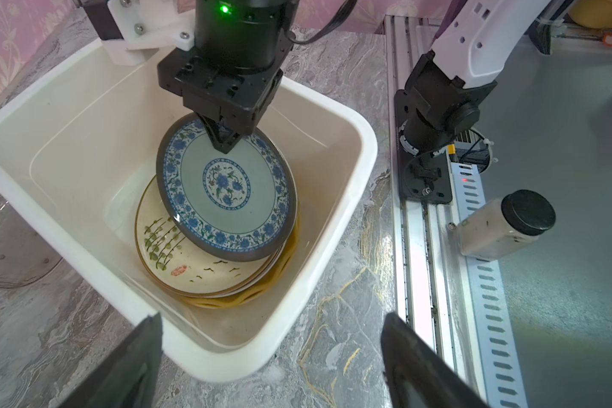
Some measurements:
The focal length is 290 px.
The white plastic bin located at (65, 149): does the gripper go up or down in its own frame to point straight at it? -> down
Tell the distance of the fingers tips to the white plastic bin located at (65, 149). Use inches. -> 13.8
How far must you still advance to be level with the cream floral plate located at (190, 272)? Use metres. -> 0.173
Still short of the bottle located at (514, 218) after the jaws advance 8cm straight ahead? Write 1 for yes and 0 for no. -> 1
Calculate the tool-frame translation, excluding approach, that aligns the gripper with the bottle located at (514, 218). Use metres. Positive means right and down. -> [+0.246, +0.088]
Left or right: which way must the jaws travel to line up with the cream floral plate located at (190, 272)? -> left
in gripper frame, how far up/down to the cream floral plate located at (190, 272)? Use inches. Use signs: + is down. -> +6.1
